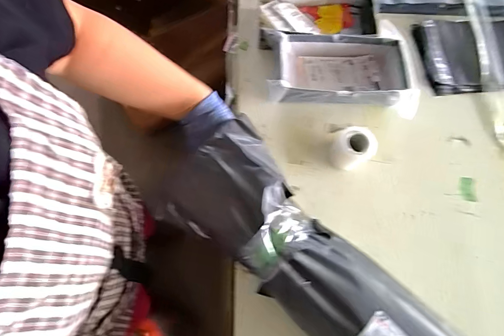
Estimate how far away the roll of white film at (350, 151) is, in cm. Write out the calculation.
Opposite edges: (329, 147), (378, 147)
Physical size ≈ 8.0 cm
Apparent size = 378 - 329 = 49 px
Focal length ≈ 310 px
Depth = focal length * physical size / apparent size = 310 * 8.0 / 49 = 50.6 cm
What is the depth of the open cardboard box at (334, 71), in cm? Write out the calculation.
Opposite edges: (270, 73), (420, 92)
Physical size ≈ 27.4 cm
Apparent size = sqrt((420 - 270)^2 + (92 - 73)^2) = 151 px
Depth = focal length * physical size / apparent size = 310 * 27.4 / 151 = 56.3 cm
